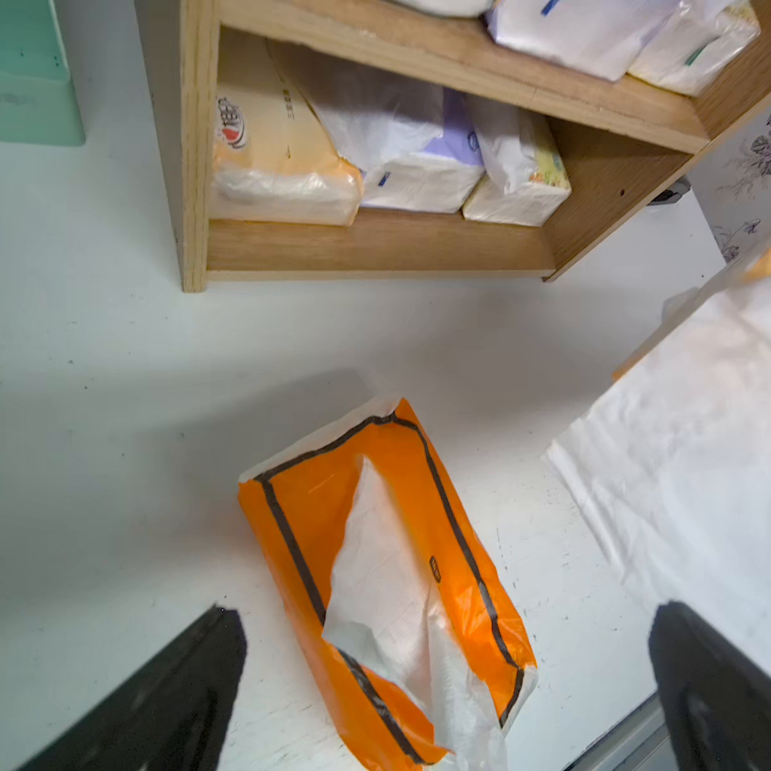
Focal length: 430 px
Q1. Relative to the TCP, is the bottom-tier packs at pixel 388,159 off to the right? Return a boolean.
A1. False

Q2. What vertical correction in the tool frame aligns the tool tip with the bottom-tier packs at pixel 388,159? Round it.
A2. Up by 0.08 m

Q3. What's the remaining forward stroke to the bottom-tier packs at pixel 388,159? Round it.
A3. Around 0.25 m

